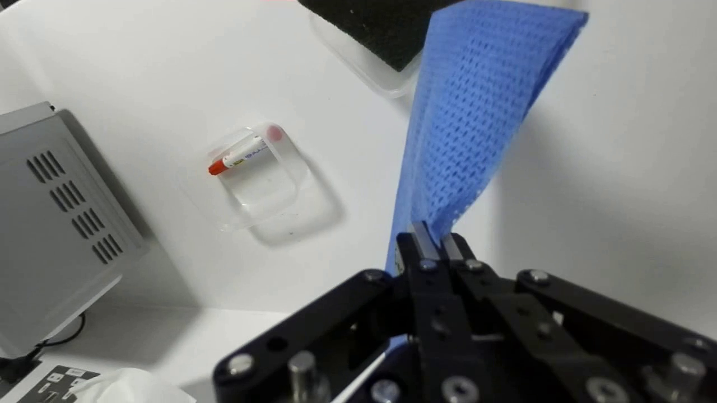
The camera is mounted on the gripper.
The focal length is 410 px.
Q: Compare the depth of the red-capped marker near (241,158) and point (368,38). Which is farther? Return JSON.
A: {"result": "red-capped marker near (241,158)"}
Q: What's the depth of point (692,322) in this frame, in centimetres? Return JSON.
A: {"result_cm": 45.8}
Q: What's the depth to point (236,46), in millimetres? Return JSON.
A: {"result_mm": 470}
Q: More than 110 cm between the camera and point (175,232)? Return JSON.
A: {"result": false}
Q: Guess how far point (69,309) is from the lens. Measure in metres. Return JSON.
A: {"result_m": 0.592}
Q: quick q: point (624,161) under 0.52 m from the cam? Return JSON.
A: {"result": true}
